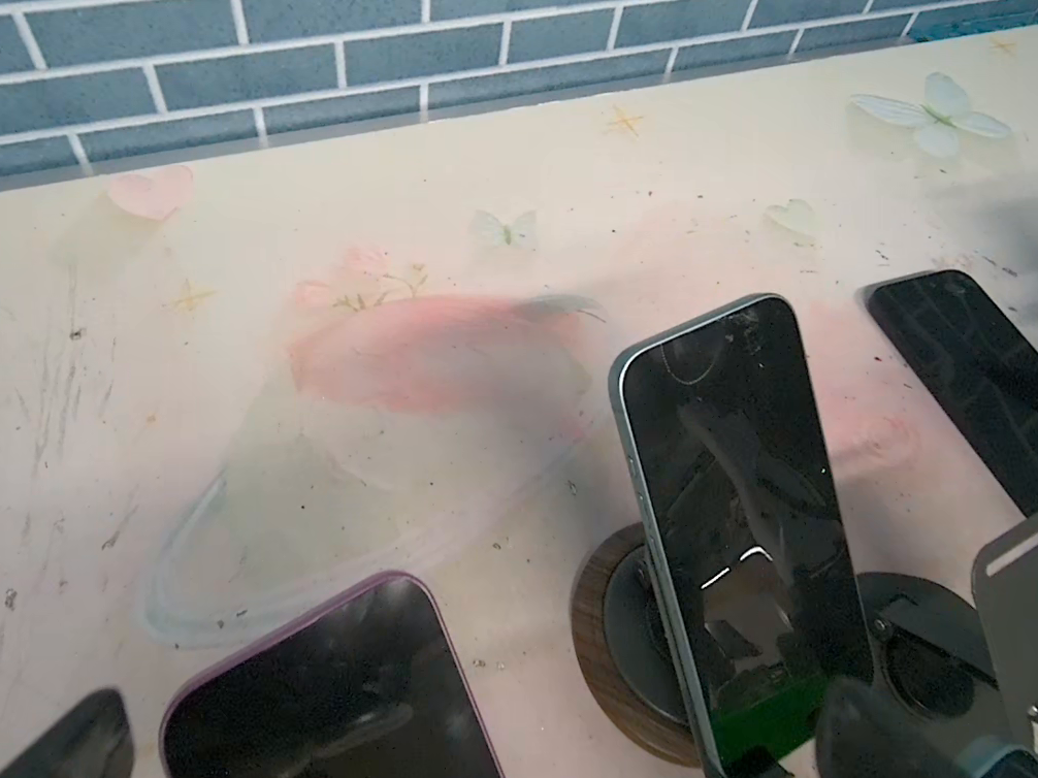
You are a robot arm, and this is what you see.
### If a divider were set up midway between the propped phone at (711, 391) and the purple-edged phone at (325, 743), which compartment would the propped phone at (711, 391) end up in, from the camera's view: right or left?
Right.

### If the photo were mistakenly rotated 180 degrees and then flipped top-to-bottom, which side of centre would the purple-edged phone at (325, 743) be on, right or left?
Right.

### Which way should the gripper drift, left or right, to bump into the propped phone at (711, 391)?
Right.

